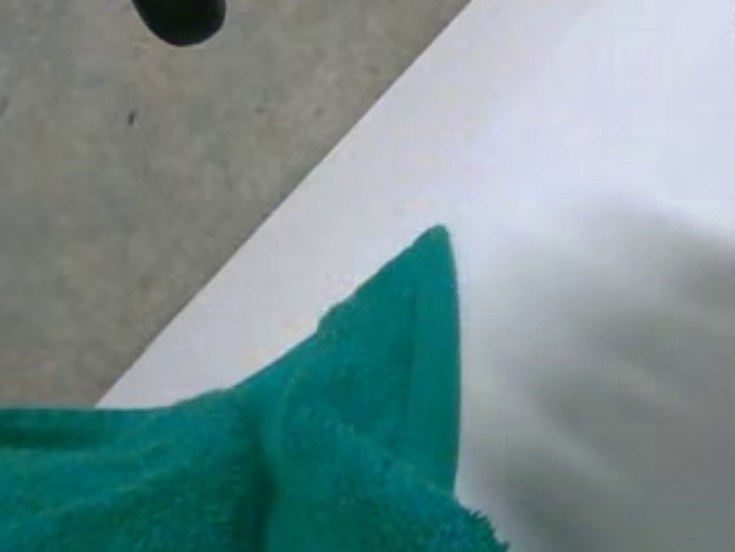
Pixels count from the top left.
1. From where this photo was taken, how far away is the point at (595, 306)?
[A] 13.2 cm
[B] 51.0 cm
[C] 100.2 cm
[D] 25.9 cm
[D]
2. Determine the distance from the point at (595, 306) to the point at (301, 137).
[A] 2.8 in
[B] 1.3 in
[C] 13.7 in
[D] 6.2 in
[C]
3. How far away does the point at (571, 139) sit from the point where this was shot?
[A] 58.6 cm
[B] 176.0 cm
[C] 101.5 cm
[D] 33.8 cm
[D]
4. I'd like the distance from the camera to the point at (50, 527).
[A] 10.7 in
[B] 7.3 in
[A]
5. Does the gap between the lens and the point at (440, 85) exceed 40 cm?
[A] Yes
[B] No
[A]
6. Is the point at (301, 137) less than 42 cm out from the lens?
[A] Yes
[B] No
[B]
